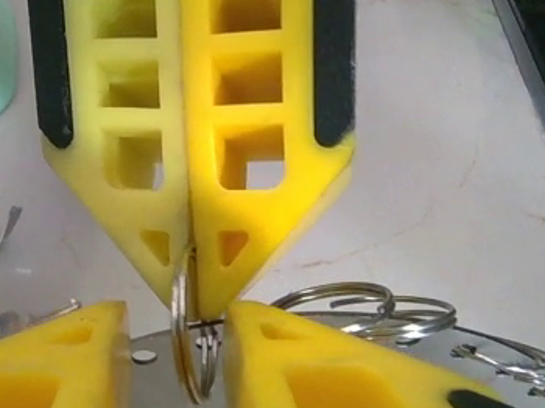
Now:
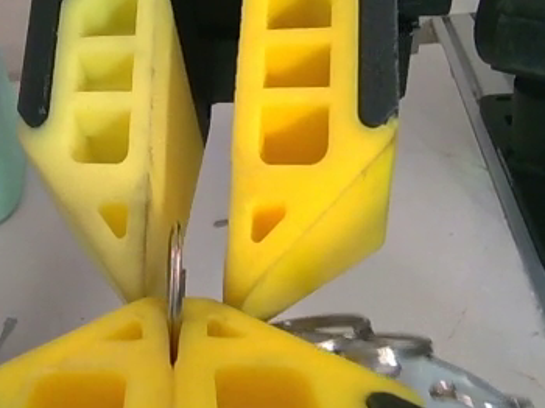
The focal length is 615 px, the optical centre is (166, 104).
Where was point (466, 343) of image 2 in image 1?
[476, 191]
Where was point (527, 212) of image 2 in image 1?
[539, 55]
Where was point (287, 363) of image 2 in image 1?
on the gripper
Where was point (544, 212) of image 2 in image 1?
out of view
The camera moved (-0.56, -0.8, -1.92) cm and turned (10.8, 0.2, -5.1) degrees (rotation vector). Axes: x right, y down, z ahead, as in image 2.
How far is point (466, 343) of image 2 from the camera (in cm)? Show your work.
In image 1: (476, 191)
Lens distortion: small
With the camera's turn undone = (476, 191) rotated by (-10.8, -0.2, 5.1) degrees = (474, 343)
Disparity in x = 474 - 466 = 8 px, too small to triangulate
Depth by eye ≈ 31.0 cm
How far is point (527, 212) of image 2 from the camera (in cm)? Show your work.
In image 1: (539, 55)
Lens distortion: small
With the camera's turn undone = (539, 55) rotated by (-10.8, -0.2, 5.1) degrees = (537, 205)
Disparity in x = 537 - 527 = 10 px
Pixels from centre = 537 - 166 = 371 px
Depth = (focal length × move right - pixels from centre × move ahead) / disparity = (615 × (-0.56) - 371 × (-1.92)) / 10 = (-344.4 - (-712.32)) / 10 = 367.92 / 10 = 36.8 cm
